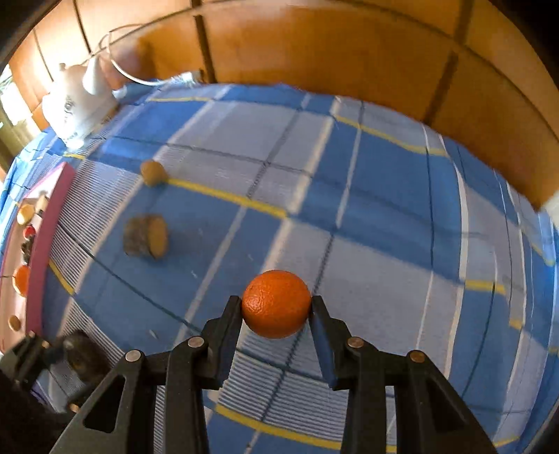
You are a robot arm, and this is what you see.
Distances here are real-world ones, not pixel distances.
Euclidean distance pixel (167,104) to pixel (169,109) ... 0.9 inches
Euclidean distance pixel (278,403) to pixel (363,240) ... 5.4 inches
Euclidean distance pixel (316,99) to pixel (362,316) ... 10.6 inches
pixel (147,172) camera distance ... 6.9 inches
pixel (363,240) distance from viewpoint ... 6.3 inches
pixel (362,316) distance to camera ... 5.4 inches
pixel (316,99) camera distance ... 9.5 inches
